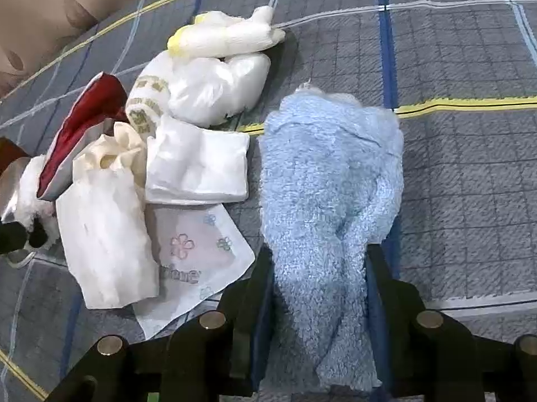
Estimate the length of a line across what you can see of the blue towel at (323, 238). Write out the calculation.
Actual span: about 4.3 cm
Endpoints: (262, 239), (386, 238)
Apparent span = sqrt((386 - 262)^2 + (239 - 238)^2) = 124 px
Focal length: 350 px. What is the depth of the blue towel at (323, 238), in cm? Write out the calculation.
Depth = focal length * actual span / apparent span = 350 * 4.3 / 124 = 12.1 cm
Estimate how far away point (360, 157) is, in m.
0.122
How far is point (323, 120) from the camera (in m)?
0.122
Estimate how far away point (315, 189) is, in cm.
11.4
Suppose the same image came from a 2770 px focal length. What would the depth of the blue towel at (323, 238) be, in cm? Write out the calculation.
Depth = focal length * actual span / apparent span = 2770 * 4.3 / 124 = 96.1 cm
